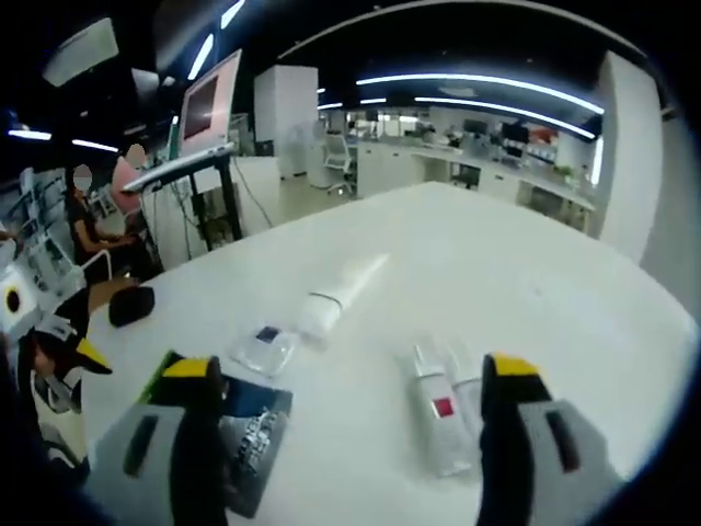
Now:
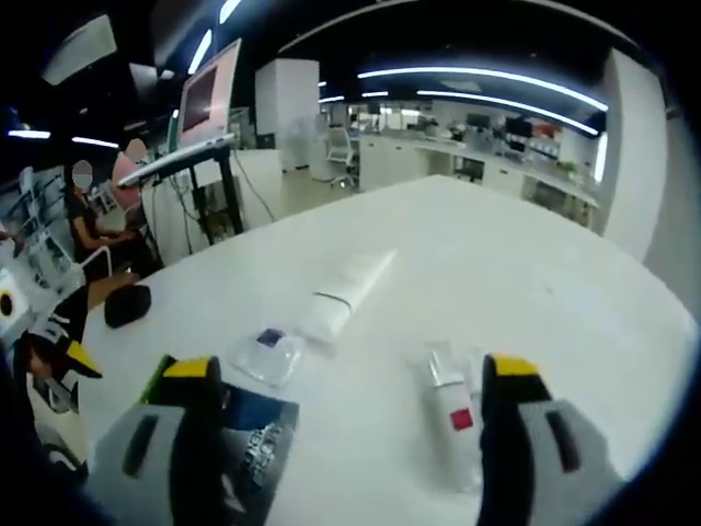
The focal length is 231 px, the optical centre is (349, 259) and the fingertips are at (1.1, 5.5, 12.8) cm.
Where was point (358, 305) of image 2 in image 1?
[349, 304]
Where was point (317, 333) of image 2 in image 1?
[311, 330]
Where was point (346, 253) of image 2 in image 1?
[340, 257]
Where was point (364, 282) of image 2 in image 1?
[355, 283]
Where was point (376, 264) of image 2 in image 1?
[367, 267]
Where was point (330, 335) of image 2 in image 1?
[322, 331]
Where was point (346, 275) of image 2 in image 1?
[340, 277]
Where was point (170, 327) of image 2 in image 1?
[170, 328]
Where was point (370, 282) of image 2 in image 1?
[361, 283]
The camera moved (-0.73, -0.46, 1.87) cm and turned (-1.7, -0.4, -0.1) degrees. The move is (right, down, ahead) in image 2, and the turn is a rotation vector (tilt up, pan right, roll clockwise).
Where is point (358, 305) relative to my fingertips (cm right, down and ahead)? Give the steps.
In image 1: (349, 304)
Lens distortion: small
Corrected for the turn = (349, 304) rotated by (1.7, 0.4, 0.1) degrees = (351, 297)
Shift in y = 297 − 305 = -8 px, too small to triangulate
Depth by eye ≈ 22.6 cm
Right of the camera = (x − centre x) × depth ÷ focal length = (358 − 349) × 22.6 ÷ 231 = 0.9 cm
Down from the camera = (y − centre y) × depth ÷ focal length = (305 − 259) × 22.6 ÷ 231 = 4.5 cm
Offset = (right, down, depth) − fingertips = (0.9, 4.5, 22.6) − (1.1, 5.5, 12.8) = (-0.2, -1.0, 9.8) cm
Would the fingertips close on that exact spot? no
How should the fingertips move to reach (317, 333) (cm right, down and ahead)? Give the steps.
In image 1: (311, 330)
Lens distortion: small
Corrected for the turn = (311, 330) rotated by (1.7, 0.4, 0.1) degrees = (313, 322)
Shift in y = 322 − 333 = -11 px
Pixels from centre = 322 − 259 = 63 px
Depth = (focal length × move down − pixels from centre × move ahead) ÷ shift = (231 × (-0.46) − 63 × 1.87) ÷ (-11) = (-106.26 − 117.81) ÷ (-11) = -224.07 ÷ (-11) = 20.4 cm
Right of the camera ≈ -3.0 cm
Down from the camera ≈ 6.8 cm
Offset = (right, down, depth) − fingertips = (-3.0, 6.8, 20.4) − (1.1, 5.5, 12.8) = (-4.1, 1.3, 7.6) cm
Would the fingertips close on that exact spot? no
